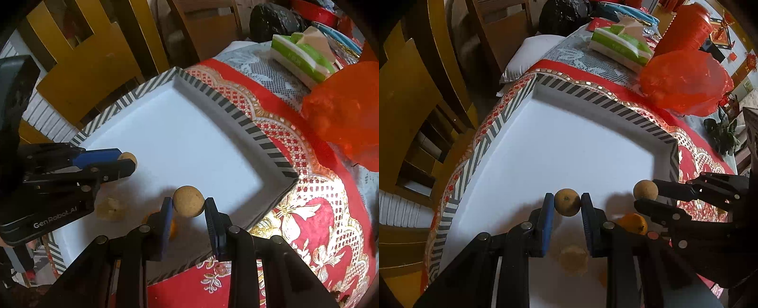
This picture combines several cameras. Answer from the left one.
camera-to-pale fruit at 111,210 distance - 14.0cm
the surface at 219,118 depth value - 17.3cm
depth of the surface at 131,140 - 19.3cm
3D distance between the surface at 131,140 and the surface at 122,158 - 5.5cm
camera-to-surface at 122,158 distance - 14.7cm
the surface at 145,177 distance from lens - 16.8cm
